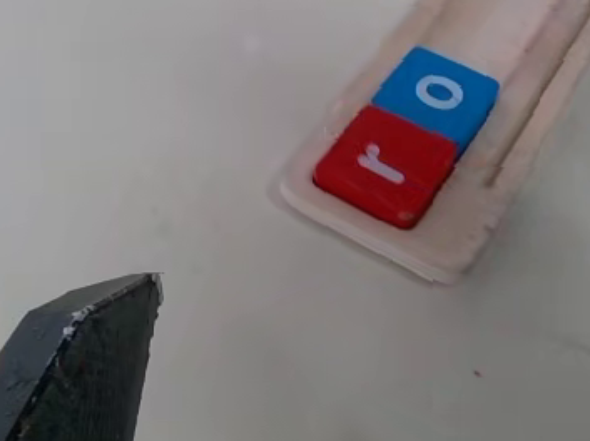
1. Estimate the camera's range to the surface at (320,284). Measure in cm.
The surface at (320,284) sits about 16.7 centimetres away.
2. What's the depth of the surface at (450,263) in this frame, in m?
I'd say 0.169 metres.
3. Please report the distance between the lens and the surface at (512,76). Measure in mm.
The surface at (512,76) sits about 210 millimetres away.
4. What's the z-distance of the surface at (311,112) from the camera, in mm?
Around 199 millimetres.
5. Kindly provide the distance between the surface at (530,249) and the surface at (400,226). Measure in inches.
Approximately 1.4 inches.
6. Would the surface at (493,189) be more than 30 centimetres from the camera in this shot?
no
